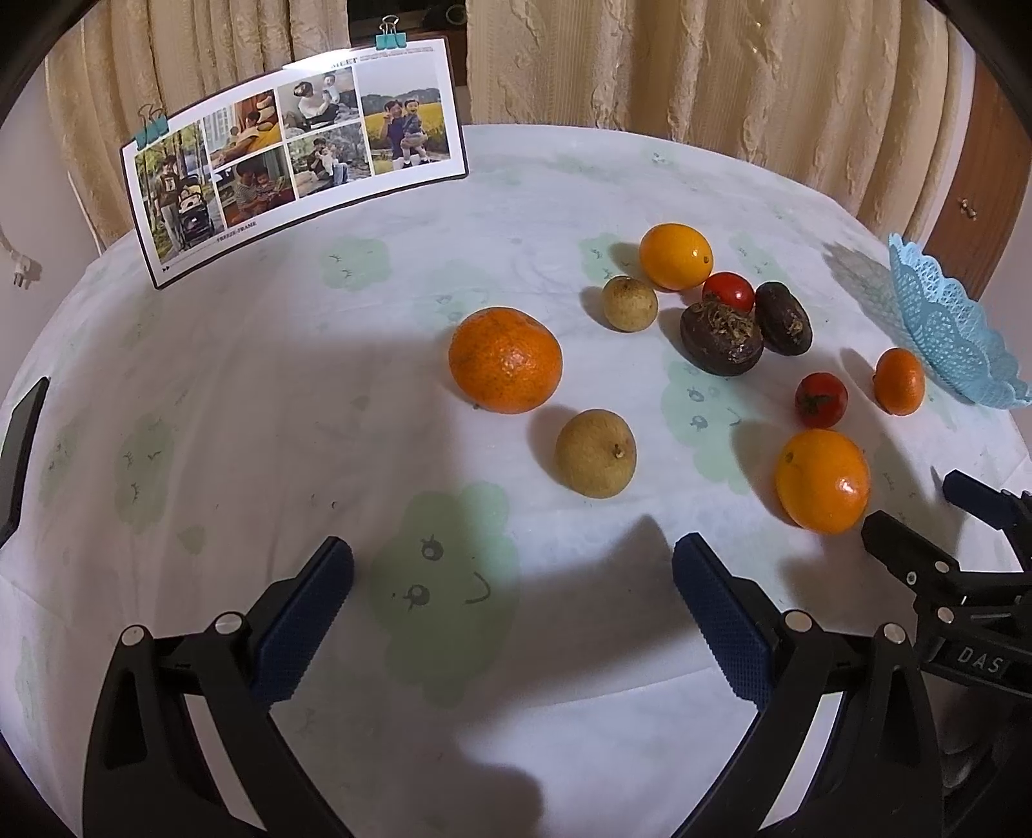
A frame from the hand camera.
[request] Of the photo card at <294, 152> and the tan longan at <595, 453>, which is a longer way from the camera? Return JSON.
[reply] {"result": "photo card"}
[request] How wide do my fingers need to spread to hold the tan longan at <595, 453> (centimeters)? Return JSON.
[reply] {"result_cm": 2.6}
